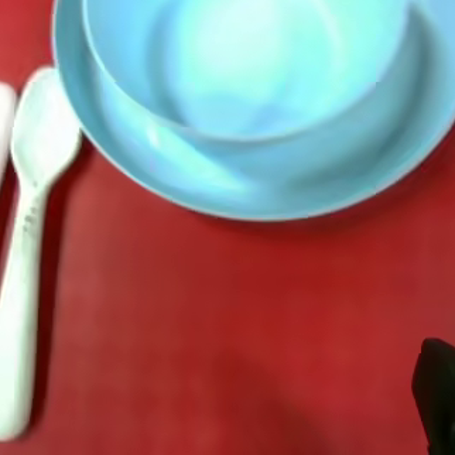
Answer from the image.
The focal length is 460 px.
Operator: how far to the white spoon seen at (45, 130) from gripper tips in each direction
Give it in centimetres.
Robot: 6.8cm to the left, 1.0cm up and 13.0cm forward to reach the white spoon seen at (45, 130).
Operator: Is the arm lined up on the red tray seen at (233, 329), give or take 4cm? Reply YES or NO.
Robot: NO.
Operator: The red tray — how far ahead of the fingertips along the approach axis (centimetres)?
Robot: 7.9cm in the pointing direction.
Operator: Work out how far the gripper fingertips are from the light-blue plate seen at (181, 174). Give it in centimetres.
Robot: About 11.5cm.
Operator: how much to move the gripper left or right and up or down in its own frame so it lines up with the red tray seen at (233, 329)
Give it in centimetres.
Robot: In the tool frame, pointing the fingers straight at the red tray seen at (233, 329) calls for a shift of 1.6cm to the right and 6.1cm down.
